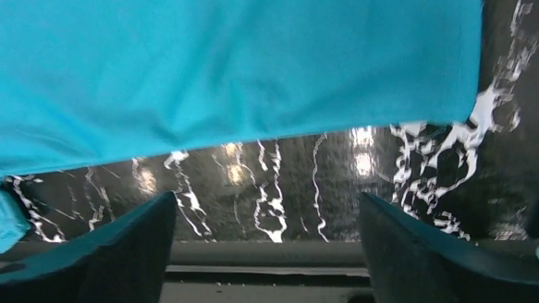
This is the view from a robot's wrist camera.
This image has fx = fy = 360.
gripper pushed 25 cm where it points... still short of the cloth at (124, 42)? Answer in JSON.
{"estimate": false}
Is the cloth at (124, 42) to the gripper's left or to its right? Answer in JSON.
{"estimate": "left"}
